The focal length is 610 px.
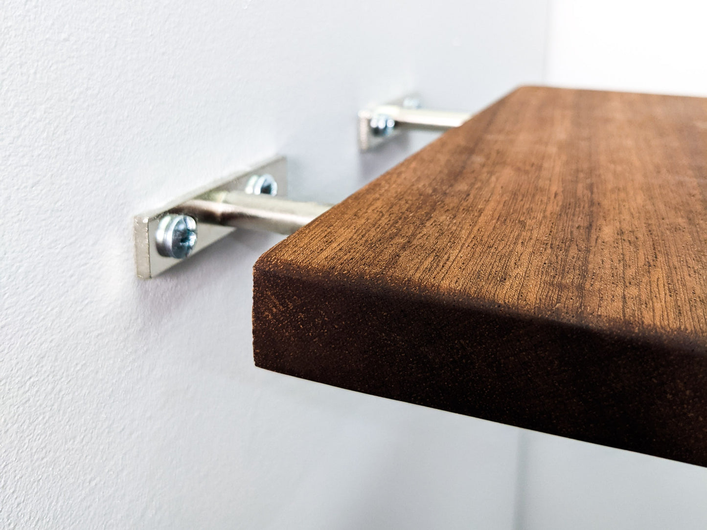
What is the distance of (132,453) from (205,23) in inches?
6.8

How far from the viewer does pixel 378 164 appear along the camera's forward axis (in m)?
0.44

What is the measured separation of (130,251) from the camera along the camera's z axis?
0.74ft

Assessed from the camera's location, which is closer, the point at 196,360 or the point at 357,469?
the point at 196,360

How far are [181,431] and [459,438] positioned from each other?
1.81 ft

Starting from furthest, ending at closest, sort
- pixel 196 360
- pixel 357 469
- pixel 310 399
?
pixel 357 469 → pixel 310 399 → pixel 196 360

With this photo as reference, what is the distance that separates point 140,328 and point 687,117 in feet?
0.89

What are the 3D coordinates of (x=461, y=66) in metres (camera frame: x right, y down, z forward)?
(0.10, -0.19, 0.58)

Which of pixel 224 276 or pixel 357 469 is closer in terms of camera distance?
pixel 224 276

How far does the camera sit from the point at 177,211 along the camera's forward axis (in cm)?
24

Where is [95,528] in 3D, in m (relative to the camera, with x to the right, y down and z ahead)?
(-0.10, 0.10, 0.23)

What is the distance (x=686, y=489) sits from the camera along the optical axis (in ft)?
2.38

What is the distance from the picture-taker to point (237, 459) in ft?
1.05

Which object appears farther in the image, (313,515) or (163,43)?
(313,515)

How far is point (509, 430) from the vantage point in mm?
918

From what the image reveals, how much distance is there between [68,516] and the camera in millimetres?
219

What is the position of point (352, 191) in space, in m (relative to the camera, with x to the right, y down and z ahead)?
(0.00, -0.05, 0.41)

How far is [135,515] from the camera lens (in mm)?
252

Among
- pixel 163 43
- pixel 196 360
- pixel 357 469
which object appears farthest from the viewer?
pixel 357 469

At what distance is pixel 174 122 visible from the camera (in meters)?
0.24

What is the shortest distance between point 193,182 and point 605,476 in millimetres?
761

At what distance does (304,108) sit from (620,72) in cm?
84

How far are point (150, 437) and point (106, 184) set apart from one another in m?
0.11
